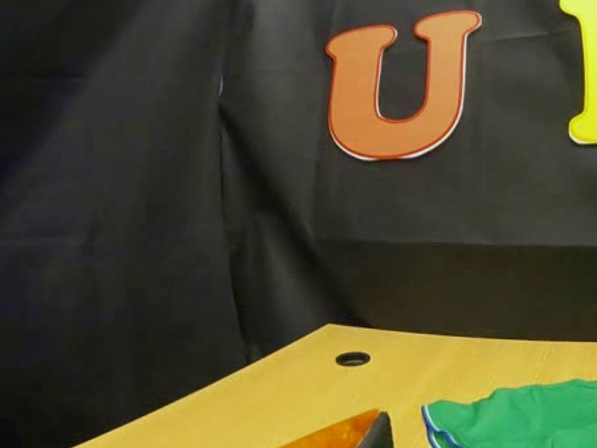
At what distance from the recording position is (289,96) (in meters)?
0.79

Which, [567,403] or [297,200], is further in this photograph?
[297,200]

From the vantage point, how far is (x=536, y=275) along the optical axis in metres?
0.54

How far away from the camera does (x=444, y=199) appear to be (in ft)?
2.03

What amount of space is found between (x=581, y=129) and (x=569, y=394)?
407 mm

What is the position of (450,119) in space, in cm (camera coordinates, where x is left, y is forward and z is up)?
(-22.5, 60.3, 18.3)

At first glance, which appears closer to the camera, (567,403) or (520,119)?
(567,403)

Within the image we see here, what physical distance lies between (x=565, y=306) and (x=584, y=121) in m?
0.32

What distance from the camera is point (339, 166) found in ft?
2.41

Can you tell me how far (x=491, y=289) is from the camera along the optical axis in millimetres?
590

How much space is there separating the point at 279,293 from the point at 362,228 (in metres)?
0.27

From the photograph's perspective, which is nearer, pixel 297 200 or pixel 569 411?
pixel 569 411

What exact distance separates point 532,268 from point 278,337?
1.859 feet

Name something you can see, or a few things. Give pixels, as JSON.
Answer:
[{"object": "wooden table", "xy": [295, 386]}]

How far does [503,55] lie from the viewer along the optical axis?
53.7 centimetres

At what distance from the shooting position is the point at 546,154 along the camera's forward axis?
0.51 meters

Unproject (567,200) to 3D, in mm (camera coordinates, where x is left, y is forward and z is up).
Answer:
(-367, 499, 37)

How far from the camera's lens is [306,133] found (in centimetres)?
78.5
